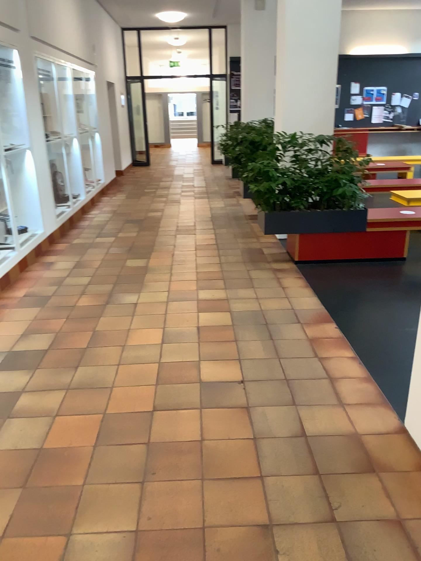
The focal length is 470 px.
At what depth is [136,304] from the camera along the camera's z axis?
380cm

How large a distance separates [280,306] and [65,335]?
1.64 metres

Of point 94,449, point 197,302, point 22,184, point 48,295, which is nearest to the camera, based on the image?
point 94,449

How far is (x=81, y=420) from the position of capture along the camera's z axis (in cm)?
239

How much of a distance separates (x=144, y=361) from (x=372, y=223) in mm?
2946

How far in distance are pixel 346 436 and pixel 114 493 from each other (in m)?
1.10

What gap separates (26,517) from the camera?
1829mm

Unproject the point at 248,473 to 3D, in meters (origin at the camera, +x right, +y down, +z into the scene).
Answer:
(0.17, 0.86, 2.01)

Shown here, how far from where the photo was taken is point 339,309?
364cm

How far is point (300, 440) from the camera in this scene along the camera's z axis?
2.20 meters

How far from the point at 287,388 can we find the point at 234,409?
362 mm

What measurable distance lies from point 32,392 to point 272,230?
108 inches

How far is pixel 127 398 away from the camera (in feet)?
8.41

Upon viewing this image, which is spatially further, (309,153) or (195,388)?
(309,153)

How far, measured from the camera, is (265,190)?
4637 mm

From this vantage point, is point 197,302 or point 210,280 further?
point 210,280

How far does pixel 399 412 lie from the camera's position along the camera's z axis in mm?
2379

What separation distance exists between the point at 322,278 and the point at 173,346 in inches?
71.0

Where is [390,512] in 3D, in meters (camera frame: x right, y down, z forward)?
(0.70, 0.92, 1.80)

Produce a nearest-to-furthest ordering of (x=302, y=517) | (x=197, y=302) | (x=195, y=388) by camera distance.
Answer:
1. (x=302, y=517)
2. (x=195, y=388)
3. (x=197, y=302)

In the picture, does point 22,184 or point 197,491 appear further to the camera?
point 22,184

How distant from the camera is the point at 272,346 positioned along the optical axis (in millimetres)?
3078

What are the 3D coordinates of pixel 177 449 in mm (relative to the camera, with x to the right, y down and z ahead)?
(-149, 816, 2172)
